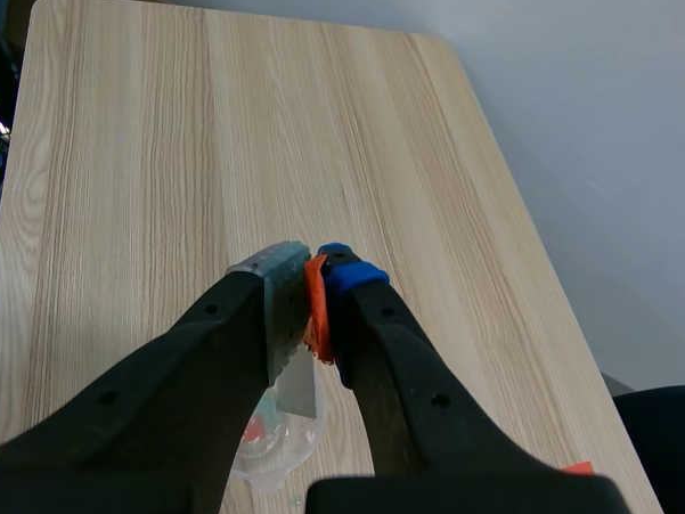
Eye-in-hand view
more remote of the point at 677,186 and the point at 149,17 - The point at 677,186
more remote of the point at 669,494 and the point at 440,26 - The point at 440,26
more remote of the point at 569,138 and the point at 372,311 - The point at 569,138
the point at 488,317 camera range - 0.509 meters
